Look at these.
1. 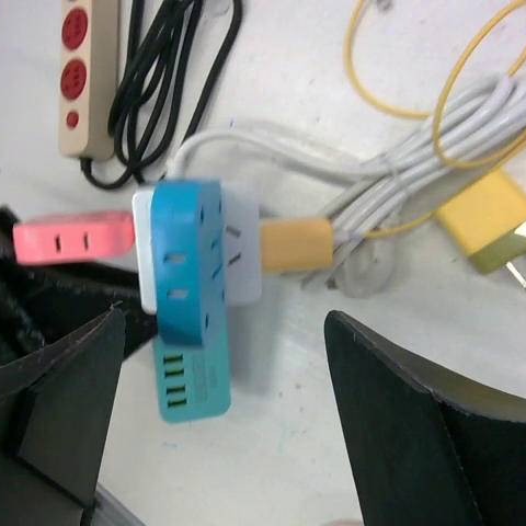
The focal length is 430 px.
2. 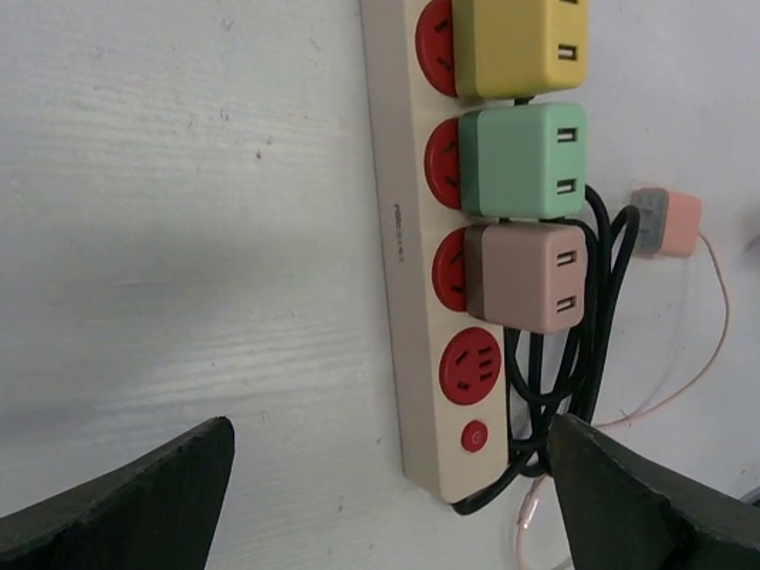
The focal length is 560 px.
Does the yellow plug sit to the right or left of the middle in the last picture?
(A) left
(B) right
(B)
